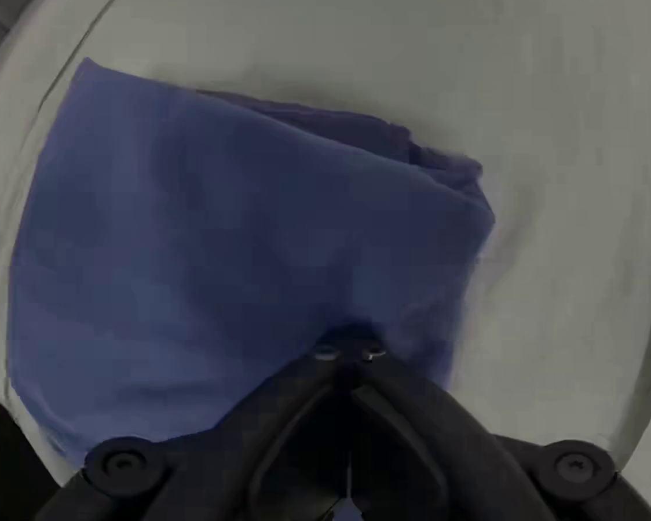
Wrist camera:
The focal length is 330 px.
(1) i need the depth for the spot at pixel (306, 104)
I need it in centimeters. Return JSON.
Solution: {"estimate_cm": 13.6}
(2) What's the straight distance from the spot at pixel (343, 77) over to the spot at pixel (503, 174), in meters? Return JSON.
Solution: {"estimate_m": 0.083}
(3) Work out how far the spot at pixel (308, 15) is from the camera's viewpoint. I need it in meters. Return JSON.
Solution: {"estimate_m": 0.143}
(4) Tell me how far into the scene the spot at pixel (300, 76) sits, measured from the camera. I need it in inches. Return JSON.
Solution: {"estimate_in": 5.5}
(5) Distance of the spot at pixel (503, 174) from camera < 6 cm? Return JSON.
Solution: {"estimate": false}
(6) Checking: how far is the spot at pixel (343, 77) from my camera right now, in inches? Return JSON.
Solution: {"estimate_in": 5.3}
